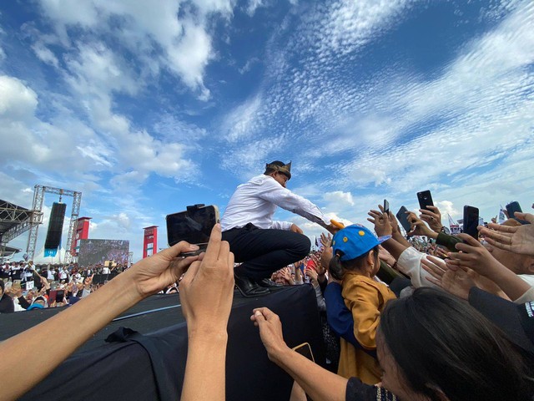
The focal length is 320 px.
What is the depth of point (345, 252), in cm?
180.9
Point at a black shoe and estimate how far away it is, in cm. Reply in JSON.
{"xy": [249, 287], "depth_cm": 214.9}
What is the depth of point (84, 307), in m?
0.86
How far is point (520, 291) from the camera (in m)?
1.27
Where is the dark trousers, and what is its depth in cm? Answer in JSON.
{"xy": [264, 250], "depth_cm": 214.8}
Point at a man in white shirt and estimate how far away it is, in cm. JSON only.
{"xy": [266, 232], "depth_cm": 213.7}
